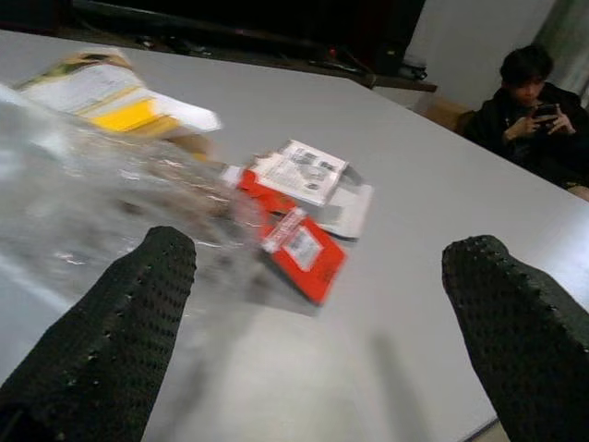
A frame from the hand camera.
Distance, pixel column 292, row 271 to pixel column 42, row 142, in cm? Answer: 13.2 centimeters
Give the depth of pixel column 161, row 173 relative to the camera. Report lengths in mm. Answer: Close to 133 millimeters.
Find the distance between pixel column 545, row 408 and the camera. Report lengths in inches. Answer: I'd estimate 2.6 inches.
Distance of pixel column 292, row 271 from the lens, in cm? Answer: About 21.1 centimeters.
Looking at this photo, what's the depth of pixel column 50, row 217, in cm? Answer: Somewhere near 12.5 centimeters.
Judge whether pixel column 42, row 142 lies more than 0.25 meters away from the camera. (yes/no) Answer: No
